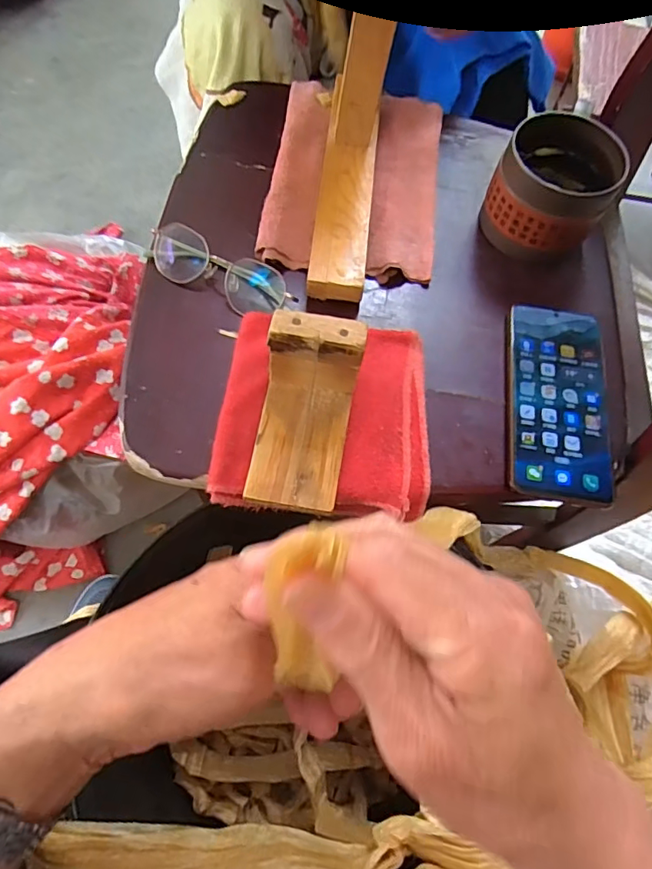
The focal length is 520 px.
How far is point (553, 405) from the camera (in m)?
0.398
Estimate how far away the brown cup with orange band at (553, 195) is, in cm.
44.7
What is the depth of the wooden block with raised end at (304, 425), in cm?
33.5
